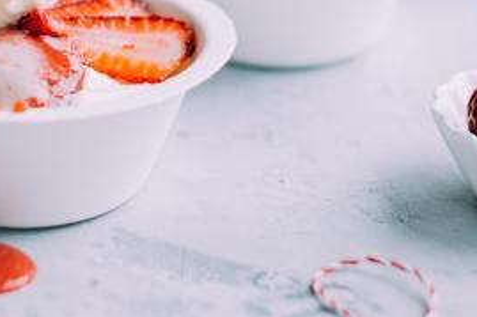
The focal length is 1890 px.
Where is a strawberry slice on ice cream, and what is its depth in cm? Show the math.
Location: (119, 43)
Endpoints: (22, 25), (190, 55)
Apparent span = √((190 − 22)² + (55 − 25)²) = 171 px
Real span ≈ 5.4 cm
Depth = focal length × real span / apparent span = 1890 × 5.4 / 171 = 59.7 cm
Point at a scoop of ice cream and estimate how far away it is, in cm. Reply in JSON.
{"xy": [11, 73], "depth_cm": 56.0}
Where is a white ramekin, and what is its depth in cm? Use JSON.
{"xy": [36, 140], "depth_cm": 55.1}
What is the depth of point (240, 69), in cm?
70.2
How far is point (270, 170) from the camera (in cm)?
61.8
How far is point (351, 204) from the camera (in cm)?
59.7
